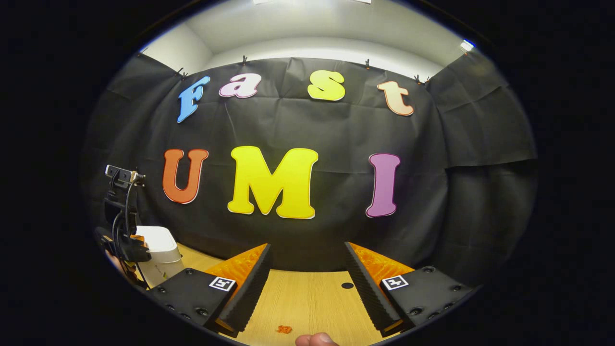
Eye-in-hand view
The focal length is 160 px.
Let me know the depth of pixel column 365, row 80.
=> 69.3 cm
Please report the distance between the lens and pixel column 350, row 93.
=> 65.9 cm
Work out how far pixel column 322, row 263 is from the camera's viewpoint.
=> 59.3 cm
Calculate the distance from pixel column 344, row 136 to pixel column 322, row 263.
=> 63.2 cm
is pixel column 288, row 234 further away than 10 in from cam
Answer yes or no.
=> Yes
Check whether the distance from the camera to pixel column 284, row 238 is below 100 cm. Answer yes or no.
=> Yes
